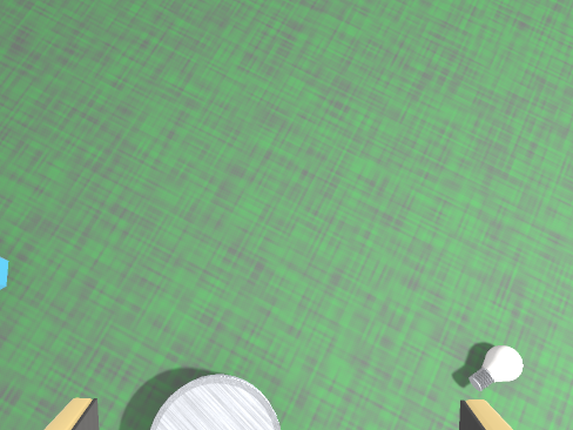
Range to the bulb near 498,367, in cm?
35.4 cm
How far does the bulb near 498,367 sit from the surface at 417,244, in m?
0.102 m
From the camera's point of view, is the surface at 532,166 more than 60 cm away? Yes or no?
no
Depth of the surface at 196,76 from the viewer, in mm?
413 mm
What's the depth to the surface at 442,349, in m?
0.374 m
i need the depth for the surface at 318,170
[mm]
401 mm
